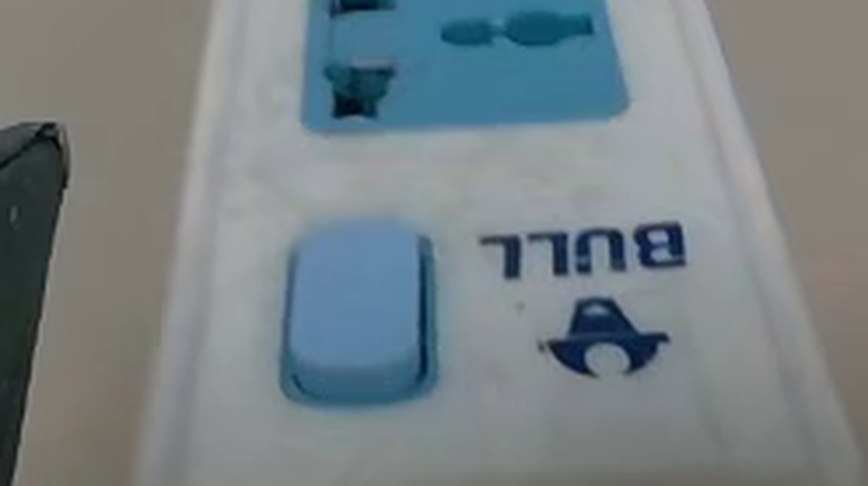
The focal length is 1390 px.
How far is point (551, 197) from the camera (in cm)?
12.4
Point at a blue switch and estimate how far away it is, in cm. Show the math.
Pixel: (358, 312)
Opposite edges: (288, 311), (428, 311)
Span in the image = 428 - 288 = 140 px
Physical span ≈ 1.1 cm
Distance from the camera = focal length · physical span / span in the image = 1390 · 1.1 / 140 = 10.9 cm
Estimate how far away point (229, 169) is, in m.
0.128
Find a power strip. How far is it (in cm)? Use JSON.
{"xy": [498, 400], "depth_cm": 10.7}
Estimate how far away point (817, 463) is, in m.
0.101
